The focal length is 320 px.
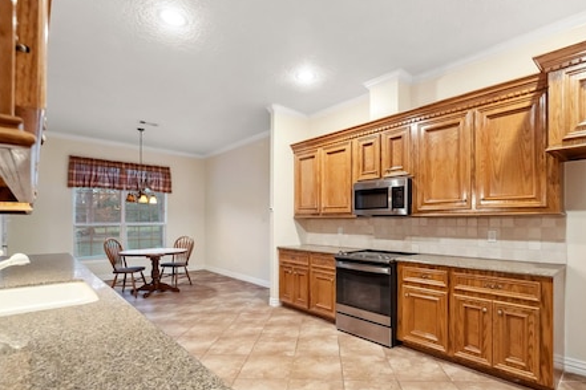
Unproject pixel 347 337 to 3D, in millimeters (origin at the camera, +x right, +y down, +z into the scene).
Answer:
(567, 1463, 3076)

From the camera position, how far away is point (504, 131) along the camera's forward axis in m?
2.46

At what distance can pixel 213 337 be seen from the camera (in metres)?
3.19

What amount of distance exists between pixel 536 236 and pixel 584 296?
54 cm

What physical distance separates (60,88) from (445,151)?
4.41m

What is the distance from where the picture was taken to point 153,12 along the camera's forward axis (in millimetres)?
2660

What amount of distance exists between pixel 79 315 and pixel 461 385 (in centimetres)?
238

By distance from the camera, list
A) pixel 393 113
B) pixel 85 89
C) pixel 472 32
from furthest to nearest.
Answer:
pixel 85 89 > pixel 393 113 > pixel 472 32

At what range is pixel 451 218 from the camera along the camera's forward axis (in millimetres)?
3001

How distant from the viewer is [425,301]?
260 cm

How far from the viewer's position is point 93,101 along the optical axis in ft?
14.9

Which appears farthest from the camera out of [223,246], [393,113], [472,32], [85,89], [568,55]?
[223,246]

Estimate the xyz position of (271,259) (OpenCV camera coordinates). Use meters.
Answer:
(-0.27, 0.92, 4.41)

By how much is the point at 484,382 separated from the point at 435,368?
0.36 m

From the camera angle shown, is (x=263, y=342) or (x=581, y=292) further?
(x=263, y=342)

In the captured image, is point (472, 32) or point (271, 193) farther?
point (271, 193)

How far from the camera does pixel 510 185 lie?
2381mm

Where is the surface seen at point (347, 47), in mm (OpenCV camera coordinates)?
(521, -1338, 3008)

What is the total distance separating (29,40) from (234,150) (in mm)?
6306

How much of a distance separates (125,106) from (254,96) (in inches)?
74.7

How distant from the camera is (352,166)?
144 inches

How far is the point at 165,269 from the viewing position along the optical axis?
684cm

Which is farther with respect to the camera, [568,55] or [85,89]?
[85,89]
